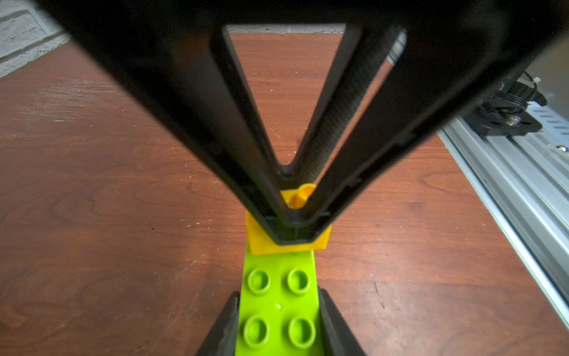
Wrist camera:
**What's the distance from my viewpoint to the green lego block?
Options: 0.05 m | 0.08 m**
0.08 m

